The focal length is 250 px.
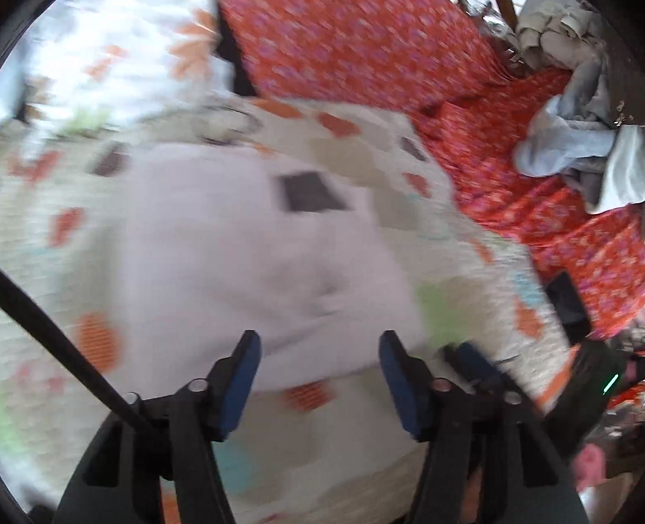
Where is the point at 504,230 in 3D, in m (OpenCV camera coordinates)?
(0.377, -0.069, 0.424)

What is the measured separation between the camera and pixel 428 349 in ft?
0.810

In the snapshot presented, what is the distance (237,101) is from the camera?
0.388 metres

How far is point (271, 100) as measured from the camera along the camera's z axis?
435 mm

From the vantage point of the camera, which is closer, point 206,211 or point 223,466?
point 223,466

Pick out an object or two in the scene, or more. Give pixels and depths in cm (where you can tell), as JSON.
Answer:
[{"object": "pale pink knit sweater", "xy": [225, 257], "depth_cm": 22.8}, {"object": "patchwork quilt", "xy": [468, 249], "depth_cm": 37.2}, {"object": "orange-red flowered cover", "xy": [365, 47]}]

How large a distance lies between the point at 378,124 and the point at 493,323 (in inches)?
18.00

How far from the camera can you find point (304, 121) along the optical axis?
1.336 ft

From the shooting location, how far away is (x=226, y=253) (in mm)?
230

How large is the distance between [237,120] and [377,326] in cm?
37.5

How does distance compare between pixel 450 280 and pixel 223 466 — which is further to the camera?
pixel 450 280

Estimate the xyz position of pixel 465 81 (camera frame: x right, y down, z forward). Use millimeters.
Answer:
(376, -477, 457)

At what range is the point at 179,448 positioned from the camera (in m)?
0.040

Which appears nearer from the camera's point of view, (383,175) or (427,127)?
(383,175)

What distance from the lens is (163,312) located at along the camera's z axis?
0.185 m

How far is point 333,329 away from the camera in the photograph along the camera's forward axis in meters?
0.222

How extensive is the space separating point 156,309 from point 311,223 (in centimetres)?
18.1

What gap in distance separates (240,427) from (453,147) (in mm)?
637
